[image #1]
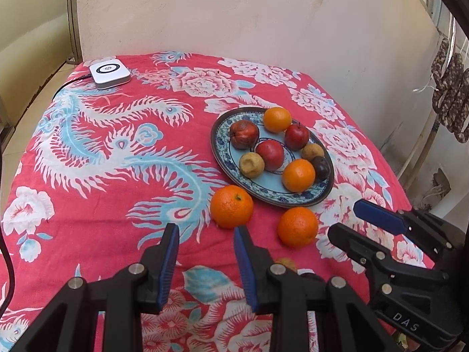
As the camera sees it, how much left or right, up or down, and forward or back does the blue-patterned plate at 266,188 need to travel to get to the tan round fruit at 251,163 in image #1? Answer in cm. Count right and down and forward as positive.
-1.7, -2.2, -0.9
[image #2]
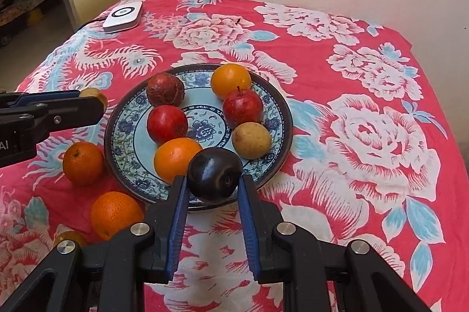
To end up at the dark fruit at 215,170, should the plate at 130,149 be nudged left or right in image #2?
right
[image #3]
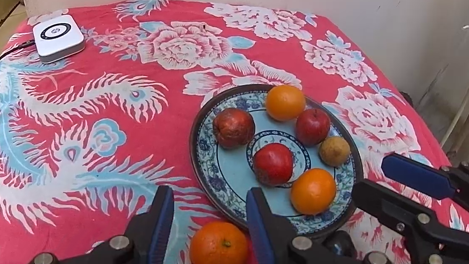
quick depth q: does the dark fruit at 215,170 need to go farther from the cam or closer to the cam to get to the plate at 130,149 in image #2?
farther
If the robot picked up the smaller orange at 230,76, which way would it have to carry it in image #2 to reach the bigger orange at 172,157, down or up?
down
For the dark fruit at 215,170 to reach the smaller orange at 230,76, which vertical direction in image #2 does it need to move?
up
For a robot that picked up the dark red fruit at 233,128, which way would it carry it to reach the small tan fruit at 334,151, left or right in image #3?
right
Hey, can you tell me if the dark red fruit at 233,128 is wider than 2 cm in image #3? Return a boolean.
True
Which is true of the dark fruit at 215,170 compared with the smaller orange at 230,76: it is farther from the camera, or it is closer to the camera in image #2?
closer
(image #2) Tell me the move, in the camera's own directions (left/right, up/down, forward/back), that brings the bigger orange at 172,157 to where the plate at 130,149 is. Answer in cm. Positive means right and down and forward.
-4.1, 0.0, 3.8
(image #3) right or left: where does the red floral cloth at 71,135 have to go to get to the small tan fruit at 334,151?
right
